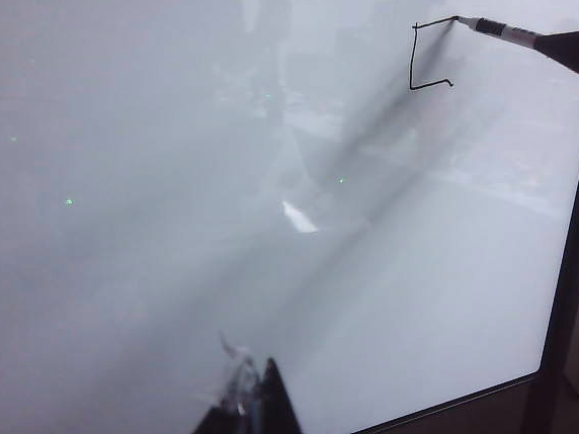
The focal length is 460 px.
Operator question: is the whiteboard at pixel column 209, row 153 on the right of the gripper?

no

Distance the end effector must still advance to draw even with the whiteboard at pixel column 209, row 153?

~0.307 metres

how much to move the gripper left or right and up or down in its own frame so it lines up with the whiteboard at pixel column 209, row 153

0.076 metres to the left, 0.087 metres down

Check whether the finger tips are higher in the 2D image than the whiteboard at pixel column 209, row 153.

no

